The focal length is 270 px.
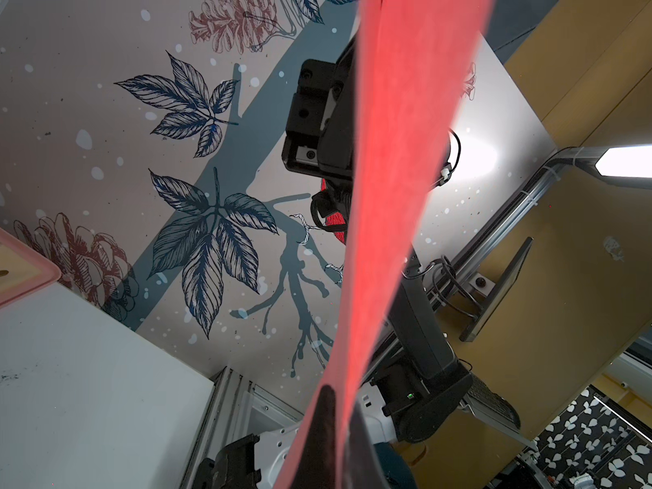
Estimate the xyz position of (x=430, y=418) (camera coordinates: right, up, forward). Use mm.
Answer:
(135, -209, 352)

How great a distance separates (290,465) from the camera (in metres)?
0.07

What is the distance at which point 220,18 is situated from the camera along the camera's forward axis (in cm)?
51.6

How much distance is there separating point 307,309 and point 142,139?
0.49 metres

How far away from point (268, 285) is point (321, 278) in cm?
12.7

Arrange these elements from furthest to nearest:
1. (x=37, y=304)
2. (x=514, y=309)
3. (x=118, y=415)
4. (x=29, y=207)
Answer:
1. (x=514, y=309)
2. (x=29, y=207)
3. (x=37, y=304)
4. (x=118, y=415)

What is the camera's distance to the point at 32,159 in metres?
0.55

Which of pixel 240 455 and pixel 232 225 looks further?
pixel 232 225

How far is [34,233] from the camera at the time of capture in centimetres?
58.3

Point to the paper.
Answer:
(393, 169)

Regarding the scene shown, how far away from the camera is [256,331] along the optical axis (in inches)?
27.34

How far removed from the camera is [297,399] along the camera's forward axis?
760 millimetres

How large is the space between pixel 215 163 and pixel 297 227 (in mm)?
214

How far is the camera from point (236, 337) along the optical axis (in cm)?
69.2

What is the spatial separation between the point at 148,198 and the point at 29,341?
0.29 m

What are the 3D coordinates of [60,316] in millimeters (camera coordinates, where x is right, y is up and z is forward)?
(-475, -121, 509)

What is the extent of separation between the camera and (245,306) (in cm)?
67.5
